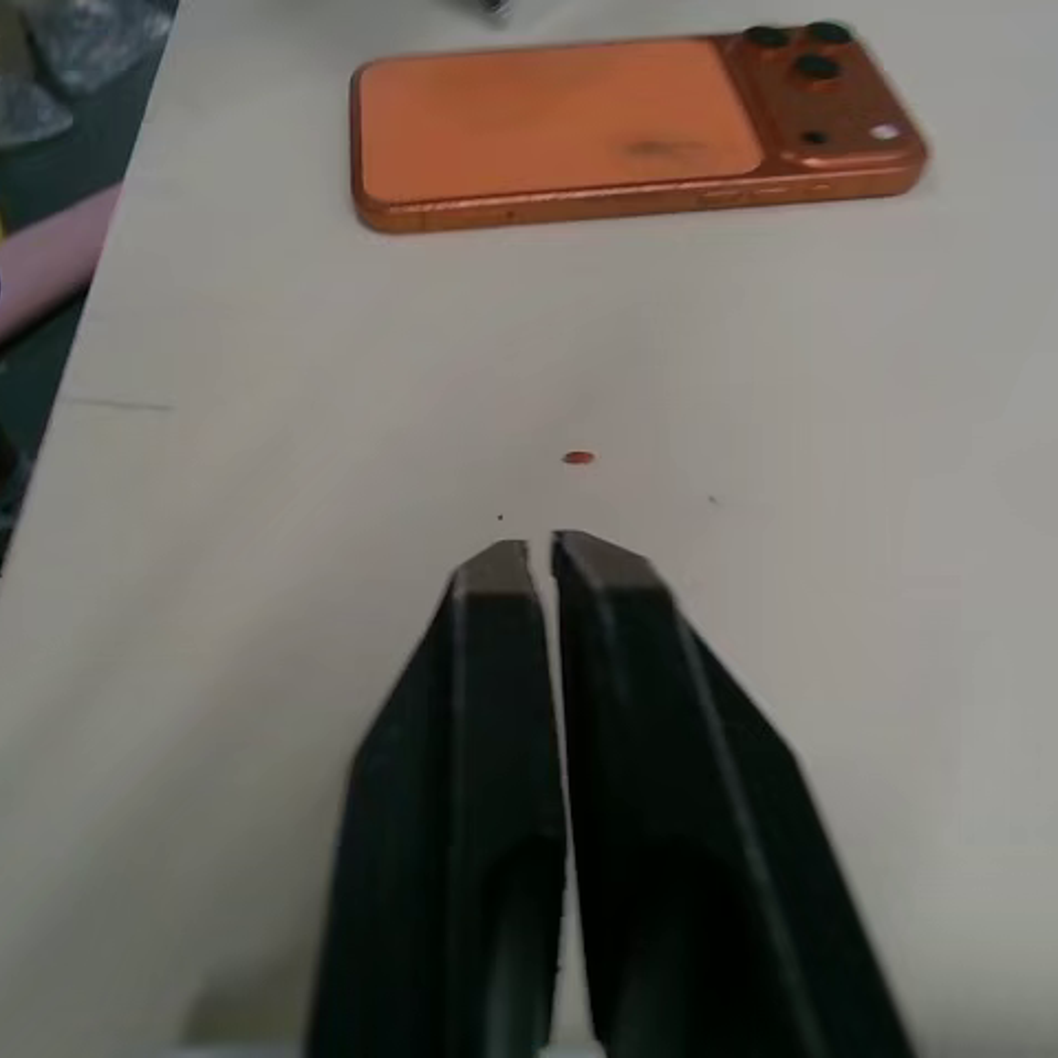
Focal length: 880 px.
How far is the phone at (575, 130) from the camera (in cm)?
23.6
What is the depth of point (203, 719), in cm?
14.7
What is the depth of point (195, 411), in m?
0.189
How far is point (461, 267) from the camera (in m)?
0.215
